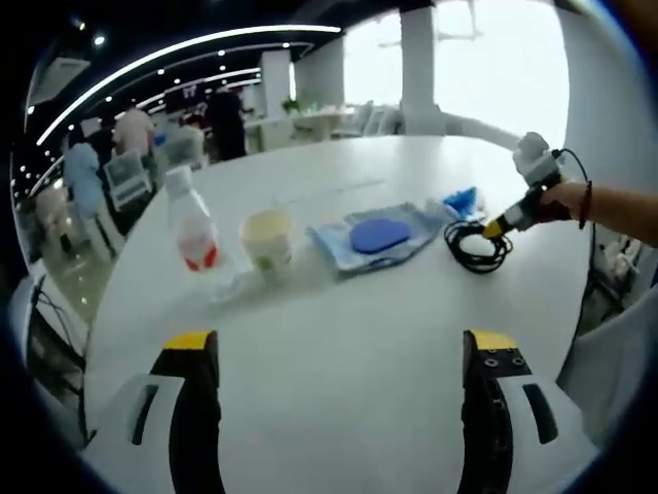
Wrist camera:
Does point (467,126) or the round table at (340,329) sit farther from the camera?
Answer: Point (467,126).
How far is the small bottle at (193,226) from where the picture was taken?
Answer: 18.7 cm.
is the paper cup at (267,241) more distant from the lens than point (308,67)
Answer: No.
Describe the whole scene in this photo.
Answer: A large white table holds a bottle, a cup, a light blue packet with a blue oval object on it, and a coil of black cable. On the right, a person's arm reaches in holding a device with a yellow tip. Behind the table is a bright room with large windows, chairs and several people.
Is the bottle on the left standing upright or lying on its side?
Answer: Standing upright
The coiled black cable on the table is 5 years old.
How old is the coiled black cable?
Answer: 5 years
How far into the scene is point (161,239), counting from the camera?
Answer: 37.6 cm.
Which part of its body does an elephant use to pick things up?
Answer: An elephant picks things up with its trunk.
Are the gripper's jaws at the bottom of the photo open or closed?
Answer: Wide open
